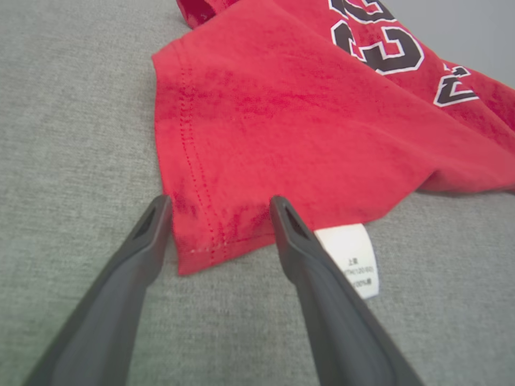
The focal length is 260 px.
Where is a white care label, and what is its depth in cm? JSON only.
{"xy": [345, 242], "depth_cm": 11.3}
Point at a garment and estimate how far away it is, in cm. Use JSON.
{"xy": [317, 111], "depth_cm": 15.8}
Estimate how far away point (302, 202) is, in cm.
12.0
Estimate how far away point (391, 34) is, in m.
0.210
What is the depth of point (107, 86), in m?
0.134
